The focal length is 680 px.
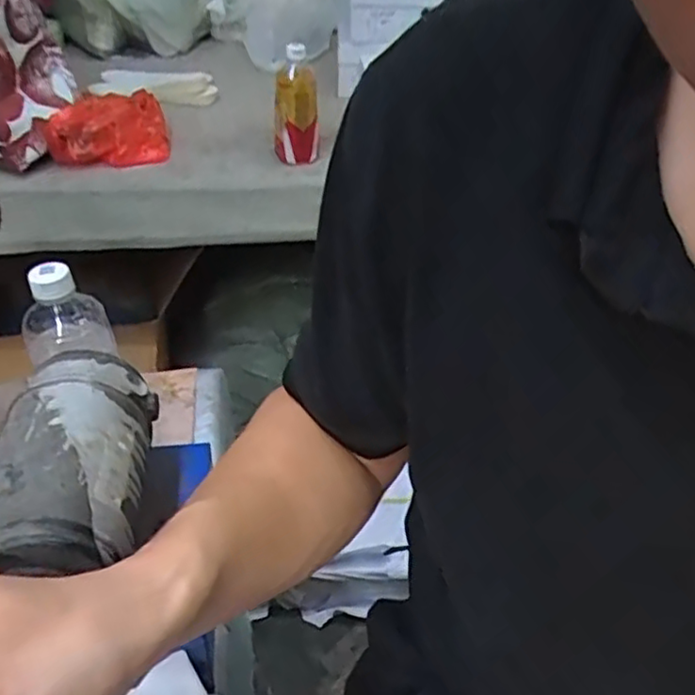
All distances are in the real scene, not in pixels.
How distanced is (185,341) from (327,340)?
1.098 m

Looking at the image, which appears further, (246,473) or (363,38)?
(363,38)

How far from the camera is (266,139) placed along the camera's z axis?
1407mm

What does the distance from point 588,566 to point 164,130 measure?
1061 millimetres

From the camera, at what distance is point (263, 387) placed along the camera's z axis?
4.742ft

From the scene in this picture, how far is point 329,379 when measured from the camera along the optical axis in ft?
1.217

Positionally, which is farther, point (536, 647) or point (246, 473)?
point (246, 473)

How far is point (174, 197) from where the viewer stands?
3.494 feet

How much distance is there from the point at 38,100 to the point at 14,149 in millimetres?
104

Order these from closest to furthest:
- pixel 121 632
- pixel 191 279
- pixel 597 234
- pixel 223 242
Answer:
pixel 597 234
pixel 121 632
pixel 223 242
pixel 191 279

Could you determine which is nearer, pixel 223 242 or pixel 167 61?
pixel 223 242

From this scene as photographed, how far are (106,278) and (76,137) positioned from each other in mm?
252

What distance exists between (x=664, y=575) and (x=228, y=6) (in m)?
1.499

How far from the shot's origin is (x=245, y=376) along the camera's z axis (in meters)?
1.439

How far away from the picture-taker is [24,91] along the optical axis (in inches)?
38.45

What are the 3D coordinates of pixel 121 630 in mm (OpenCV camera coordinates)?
(-80, 100, 239)

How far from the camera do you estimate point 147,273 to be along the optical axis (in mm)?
1201

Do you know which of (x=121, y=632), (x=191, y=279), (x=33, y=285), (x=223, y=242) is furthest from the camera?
(x=191, y=279)

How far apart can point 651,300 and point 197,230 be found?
3.256 feet

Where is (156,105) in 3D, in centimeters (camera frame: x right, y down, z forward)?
(-31.9, -40.5, 113.3)

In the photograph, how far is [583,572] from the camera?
0.917 feet

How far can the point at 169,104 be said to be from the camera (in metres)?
1.189

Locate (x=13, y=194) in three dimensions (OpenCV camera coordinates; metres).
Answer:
(-0.535, -0.245, 1.086)
